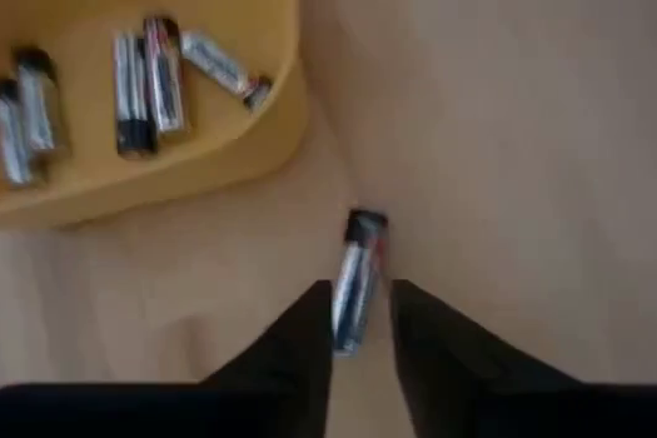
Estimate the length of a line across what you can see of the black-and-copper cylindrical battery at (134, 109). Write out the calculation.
Physical size ≈ 5.1 cm
Edges: (131, 34), (136, 157)
Size in pixels = √((136 − 131)² + (157 − 34)²) = 123 px
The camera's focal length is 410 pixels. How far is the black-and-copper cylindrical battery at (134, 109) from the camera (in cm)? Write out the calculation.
Depth = focal length × physical size / size in pixels = 410 × 5.1 / 123 = 17.0 cm
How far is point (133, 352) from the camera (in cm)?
16.1
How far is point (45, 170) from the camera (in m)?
0.174
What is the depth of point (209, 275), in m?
0.158
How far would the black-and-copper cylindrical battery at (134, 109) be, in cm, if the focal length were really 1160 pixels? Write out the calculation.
Depth = focal length × physical size / size in pixels = 1160 × 5.1 / 123 = 48.1 cm
